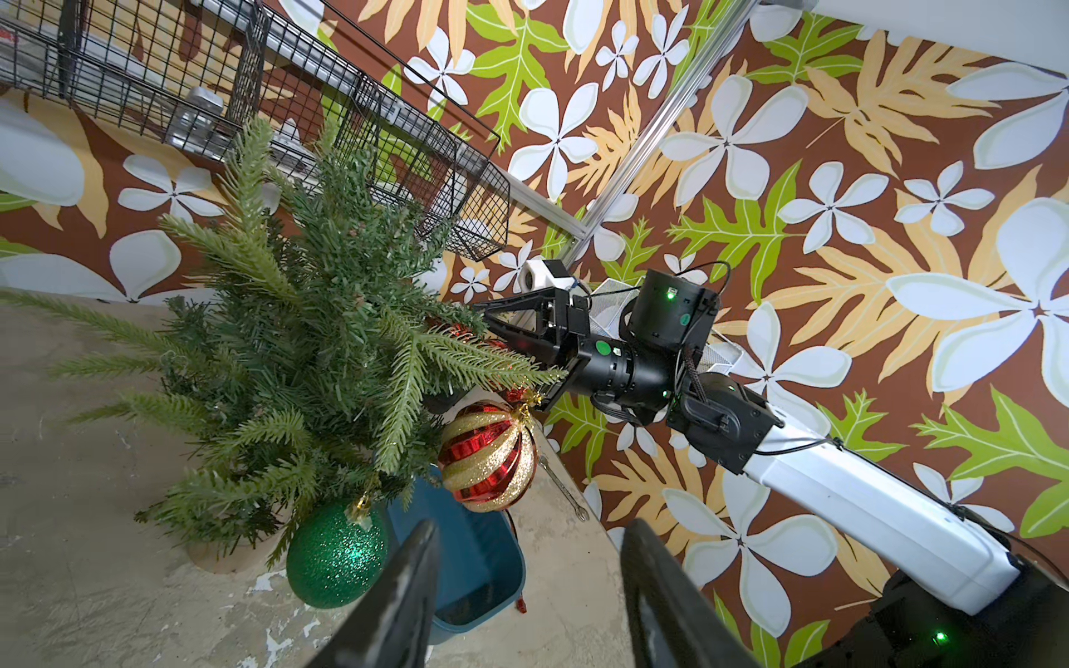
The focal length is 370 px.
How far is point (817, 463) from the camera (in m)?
0.296
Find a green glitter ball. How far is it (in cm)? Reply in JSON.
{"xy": [335, 555], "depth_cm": 21.6}
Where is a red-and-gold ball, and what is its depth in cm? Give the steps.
Position in the image: (488, 457)
Edges: (437, 458), (536, 448)
Span in the image = √((536 - 437)² + (458 - 448)²) = 100 px
Actual span ≈ 6.7 cm
Depth = focal length · actual span / span in the image = 370 · 6.7 / 100 = 24.8 cm
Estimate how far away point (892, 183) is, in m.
0.587
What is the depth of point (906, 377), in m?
0.553
